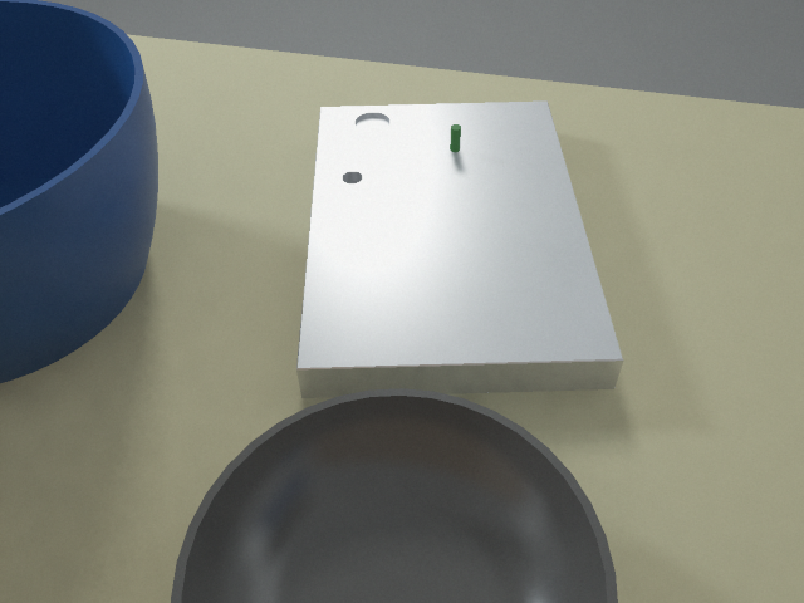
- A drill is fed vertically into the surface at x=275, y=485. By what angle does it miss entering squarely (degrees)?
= 48
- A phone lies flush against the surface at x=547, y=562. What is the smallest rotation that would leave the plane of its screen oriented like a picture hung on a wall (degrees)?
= 47
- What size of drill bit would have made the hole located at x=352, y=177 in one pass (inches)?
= 0.4
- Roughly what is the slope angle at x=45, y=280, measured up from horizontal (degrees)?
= 80
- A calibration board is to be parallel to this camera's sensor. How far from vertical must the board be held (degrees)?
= 47
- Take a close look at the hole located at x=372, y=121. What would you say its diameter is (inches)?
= 0.7
